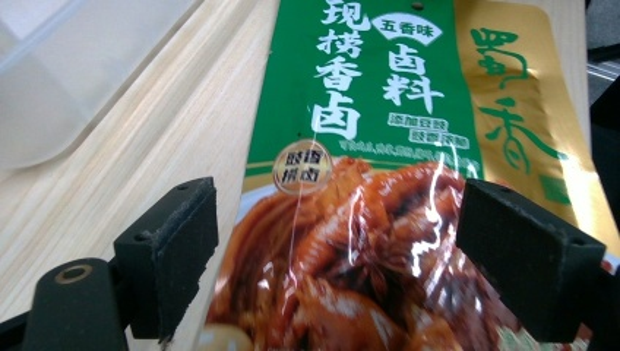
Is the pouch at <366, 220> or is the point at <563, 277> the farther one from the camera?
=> The pouch at <366, 220>
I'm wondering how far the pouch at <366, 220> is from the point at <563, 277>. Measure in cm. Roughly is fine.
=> ~6 centimetres
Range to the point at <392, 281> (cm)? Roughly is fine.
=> ~11 centimetres
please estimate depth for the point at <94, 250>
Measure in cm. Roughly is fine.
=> ~12 centimetres
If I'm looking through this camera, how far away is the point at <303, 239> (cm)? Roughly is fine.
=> ~12 centimetres
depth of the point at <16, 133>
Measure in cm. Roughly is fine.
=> ~11 centimetres
